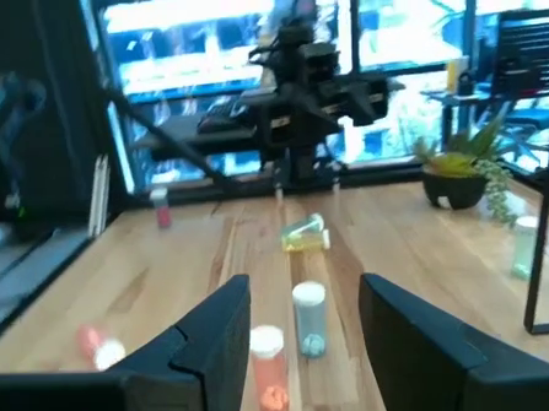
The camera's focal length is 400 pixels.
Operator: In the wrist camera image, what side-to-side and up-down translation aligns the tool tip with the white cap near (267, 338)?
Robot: Move the gripper 1.5 cm to the left and 12.3 cm down.
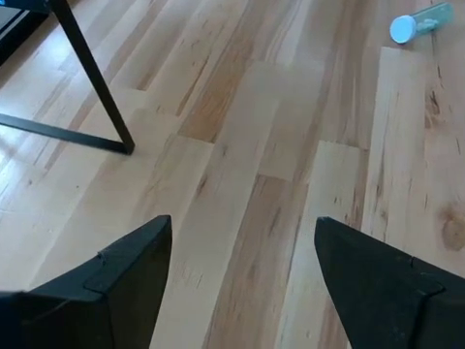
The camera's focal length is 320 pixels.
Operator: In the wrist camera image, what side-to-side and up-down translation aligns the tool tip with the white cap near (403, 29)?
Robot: Move the gripper 18.0 cm to the right and 8.9 cm up.
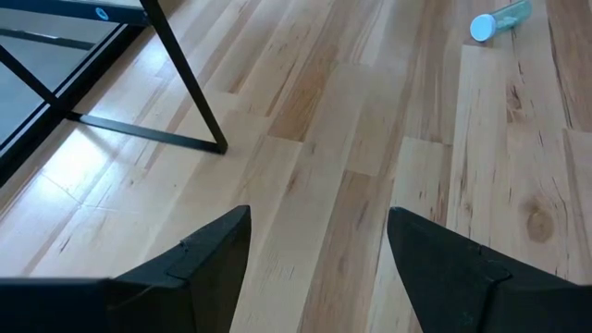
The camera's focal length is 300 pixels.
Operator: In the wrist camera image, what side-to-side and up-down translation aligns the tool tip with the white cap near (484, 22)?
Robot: Move the gripper 18.9 cm to the right and 9.4 cm up.
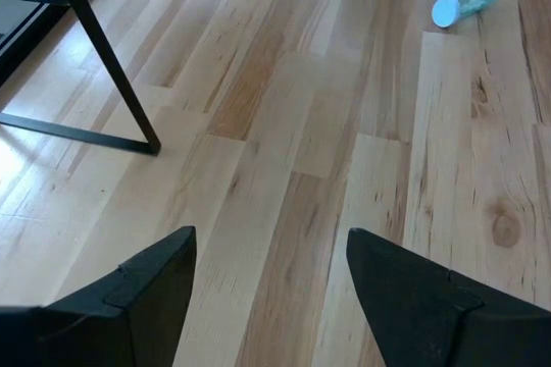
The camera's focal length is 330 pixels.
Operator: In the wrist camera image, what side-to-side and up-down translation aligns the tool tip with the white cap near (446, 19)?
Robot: Move the gripper 18.0 cm to the right and 9.9 cm up.
